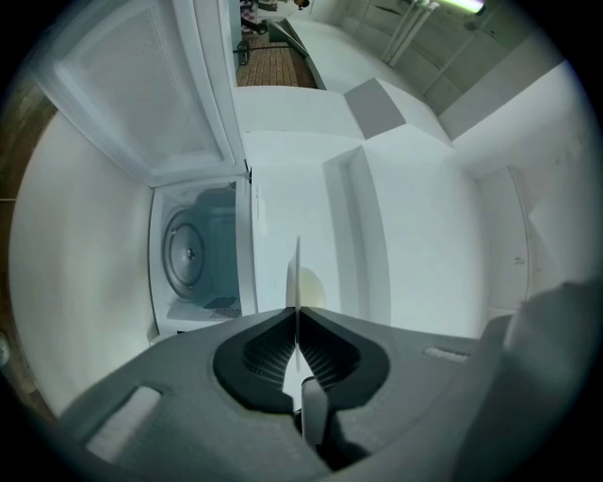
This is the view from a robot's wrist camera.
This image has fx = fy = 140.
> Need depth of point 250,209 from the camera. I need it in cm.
27.0 cm
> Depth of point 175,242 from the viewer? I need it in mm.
288 mm
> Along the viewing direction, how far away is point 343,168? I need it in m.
0.739 m
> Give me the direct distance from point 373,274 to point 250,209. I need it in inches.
24.0 in
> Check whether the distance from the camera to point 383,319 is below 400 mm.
no
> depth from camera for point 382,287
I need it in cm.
55.1 cm
